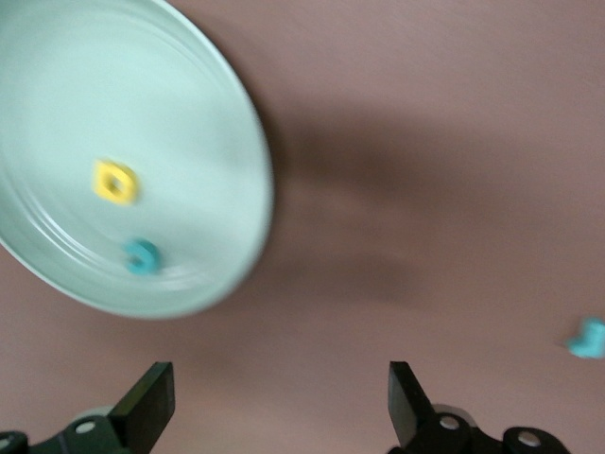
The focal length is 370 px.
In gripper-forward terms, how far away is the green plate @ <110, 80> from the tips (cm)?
That'd be 5.5 cm.
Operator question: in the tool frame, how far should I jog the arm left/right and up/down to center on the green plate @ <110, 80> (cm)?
The gripper should go 10.1 cm left and 14.4 cm up.
